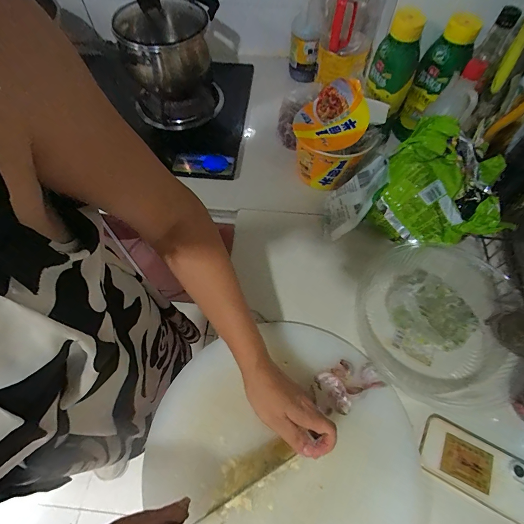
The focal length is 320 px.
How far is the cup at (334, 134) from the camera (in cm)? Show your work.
Edges: (384, 103), (308, 186)
True size ≈ 21.8 cm
Size in the image = √((384 - 308)² + (186 - 103)²) = 113 px
Depth = focal length · true size / size in the image = 320 · 21.8 / 113 = 61.7 cm
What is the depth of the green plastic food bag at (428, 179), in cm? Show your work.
Edges: (365, 217), (500, 217)
True size ≈ 21.7 cm
Size in the image = 500 - 365 = 135 px
Depth = focal length · true size / size in the image = 320 · 21.7 / 135 = 51.4 cm
